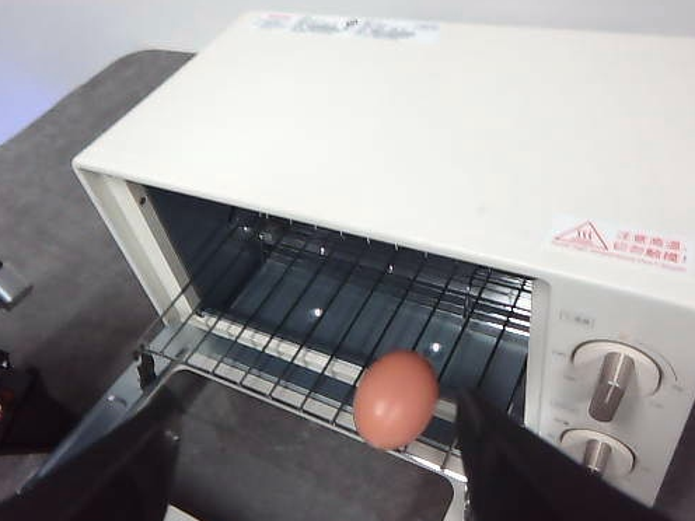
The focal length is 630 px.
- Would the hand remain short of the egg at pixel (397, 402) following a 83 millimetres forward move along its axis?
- Yes
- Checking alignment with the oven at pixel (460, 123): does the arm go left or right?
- Right
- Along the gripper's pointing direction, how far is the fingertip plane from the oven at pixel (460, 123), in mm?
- 244 millimetres
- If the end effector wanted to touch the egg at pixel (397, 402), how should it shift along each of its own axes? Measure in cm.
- Right by 4 centimetres, down by 12 centimetres, forward by 18 centimetres
